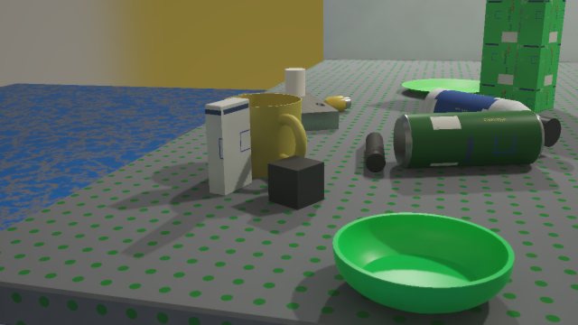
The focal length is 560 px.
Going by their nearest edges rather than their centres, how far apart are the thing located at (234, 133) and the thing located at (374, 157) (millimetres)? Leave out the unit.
111
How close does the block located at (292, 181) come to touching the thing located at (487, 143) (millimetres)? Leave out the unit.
104
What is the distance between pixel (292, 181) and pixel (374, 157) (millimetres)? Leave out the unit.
122
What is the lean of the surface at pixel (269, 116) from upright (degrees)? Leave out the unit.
2
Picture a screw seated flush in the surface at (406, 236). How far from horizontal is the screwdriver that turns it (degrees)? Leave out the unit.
36
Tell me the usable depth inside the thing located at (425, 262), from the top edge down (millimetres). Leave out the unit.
22
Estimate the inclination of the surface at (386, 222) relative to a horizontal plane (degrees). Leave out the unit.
84
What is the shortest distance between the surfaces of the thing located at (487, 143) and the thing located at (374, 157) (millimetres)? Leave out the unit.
10
